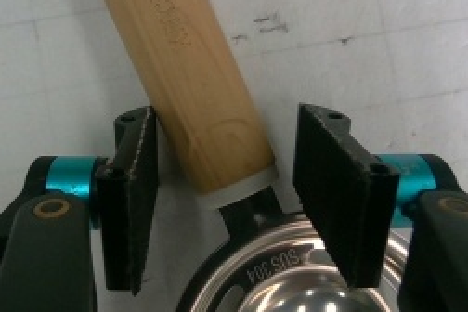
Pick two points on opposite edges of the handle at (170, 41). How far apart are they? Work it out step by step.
Actual size ≈ 2.2 cm
Opposite edges: (132, 58), (217, 21)
Size in the image = √((217 − 132)² + (58 − 21)²) = 93 px
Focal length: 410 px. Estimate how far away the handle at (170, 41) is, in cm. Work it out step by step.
Depth = focal length × actual size ÷ size in the image = 410 × 2.2 ÷ 93 = 9.7 cm
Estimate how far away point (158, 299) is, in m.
0.108
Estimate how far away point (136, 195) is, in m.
0.072
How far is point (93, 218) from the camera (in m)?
0.071
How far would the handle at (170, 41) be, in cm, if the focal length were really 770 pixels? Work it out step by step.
Depth = focal length × actual size ÷ size in the image = 770 × 2.2 ÷ 93 = 18.2 cm
